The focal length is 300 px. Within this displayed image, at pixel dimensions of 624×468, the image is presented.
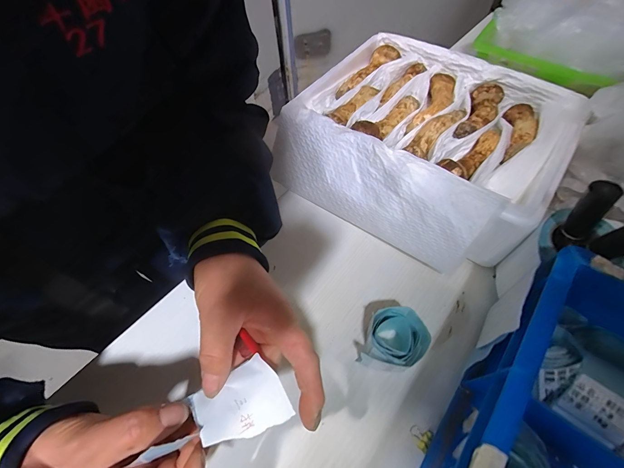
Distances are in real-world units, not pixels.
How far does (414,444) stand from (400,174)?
242 millimetres

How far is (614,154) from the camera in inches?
11.95

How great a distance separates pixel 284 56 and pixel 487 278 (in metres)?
1.504

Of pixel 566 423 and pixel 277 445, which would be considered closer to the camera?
pixel 566 423

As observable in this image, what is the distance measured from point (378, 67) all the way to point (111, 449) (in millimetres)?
491

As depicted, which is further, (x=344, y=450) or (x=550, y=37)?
(x=550, y=37)

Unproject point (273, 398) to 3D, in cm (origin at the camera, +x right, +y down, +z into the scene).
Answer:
(-2.6, 11.3, 20.7)

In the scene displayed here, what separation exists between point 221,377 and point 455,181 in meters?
0.259

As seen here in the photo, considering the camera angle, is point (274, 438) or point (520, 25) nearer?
point (274, 438)

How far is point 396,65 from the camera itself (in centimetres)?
43.2

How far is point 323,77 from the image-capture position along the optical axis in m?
0.410

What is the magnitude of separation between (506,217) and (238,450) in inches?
12.39

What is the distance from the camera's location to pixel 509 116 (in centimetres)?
38.0

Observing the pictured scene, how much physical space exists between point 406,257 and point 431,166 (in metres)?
0.110

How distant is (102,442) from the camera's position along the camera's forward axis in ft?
0.577

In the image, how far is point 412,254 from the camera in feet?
1.087

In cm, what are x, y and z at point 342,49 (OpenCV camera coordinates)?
(14.4, -85.8, 139.8)

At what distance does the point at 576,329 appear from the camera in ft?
0.822

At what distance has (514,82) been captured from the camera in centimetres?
38.4

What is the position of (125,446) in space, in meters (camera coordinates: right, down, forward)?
(-0.110, 0.125, 0.177)

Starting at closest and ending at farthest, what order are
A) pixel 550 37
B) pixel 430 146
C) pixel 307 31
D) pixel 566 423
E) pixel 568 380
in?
pixel 566 423 → pixel 568 380 → pixel 430 146 → pixel 550 37 → pixel 307 31

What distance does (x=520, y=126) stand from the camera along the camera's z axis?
0.352 meters

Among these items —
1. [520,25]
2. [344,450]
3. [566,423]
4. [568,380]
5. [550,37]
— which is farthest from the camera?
[520,25]
